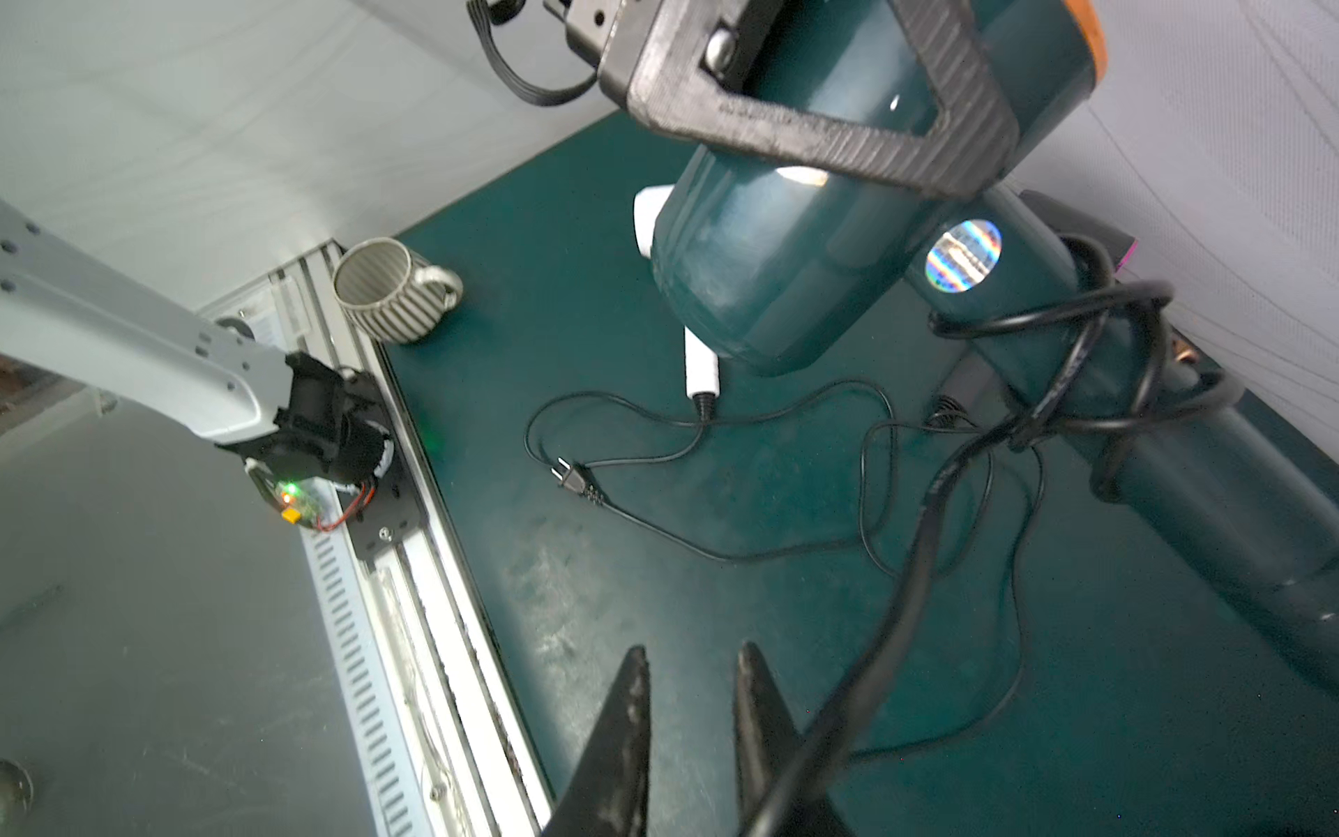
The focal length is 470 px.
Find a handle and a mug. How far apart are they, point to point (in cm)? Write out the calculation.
Handle: at (434, 277), depth ~ 51.9 cm
Mug: at (397, 294), depth ~ 50.3 cm
Offset in the image plane ~ 3.8 cm
Depth offset = 51.9 - 50.3 = 1.6 cm
Total distance = sqrt(offset in the image plane**2 + depth offset**2) = sqrt(3.8**2 + 1.6**2) = 4.1 cm
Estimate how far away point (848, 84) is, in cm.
10.7
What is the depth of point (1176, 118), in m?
0.42
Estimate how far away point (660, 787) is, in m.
0.06
